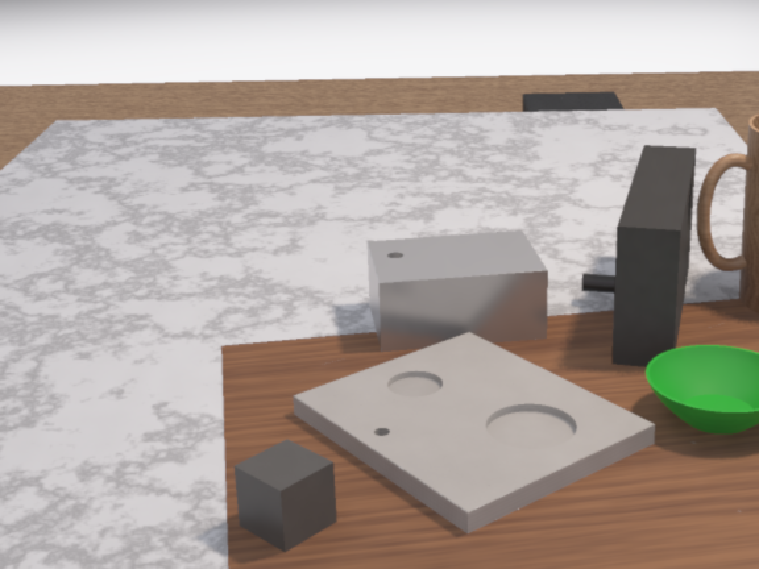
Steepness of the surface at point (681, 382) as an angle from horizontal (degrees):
46 deg
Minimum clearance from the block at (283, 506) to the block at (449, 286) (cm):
18.4 centimeters
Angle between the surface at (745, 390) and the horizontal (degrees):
44 deg
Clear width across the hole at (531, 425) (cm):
5.3 centimeters
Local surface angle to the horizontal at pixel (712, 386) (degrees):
44 deg
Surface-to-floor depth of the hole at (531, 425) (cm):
0.5 centimeters
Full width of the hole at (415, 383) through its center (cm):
3.5 centimeters
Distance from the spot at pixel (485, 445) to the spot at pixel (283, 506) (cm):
13.2 centimeters
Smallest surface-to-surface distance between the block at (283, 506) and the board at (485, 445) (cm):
4.6 centimeters
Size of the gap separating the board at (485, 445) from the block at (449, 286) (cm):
0.6 centimeters
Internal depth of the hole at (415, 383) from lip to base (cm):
0.4 centimeters
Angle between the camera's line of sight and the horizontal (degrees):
23 deg
